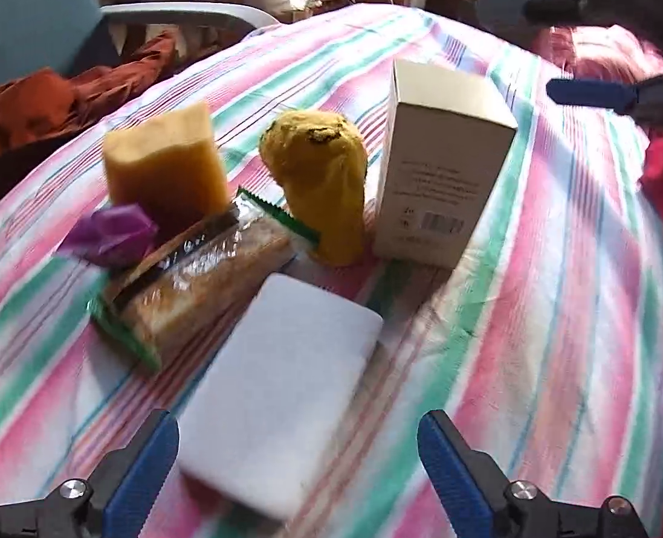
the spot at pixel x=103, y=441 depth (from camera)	5.2 in
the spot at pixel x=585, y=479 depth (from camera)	5.4 in
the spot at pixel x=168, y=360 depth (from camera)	6.2 in
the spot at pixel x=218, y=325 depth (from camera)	6.9 in
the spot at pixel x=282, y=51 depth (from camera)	14.7 in
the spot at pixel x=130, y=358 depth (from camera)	6.2 in
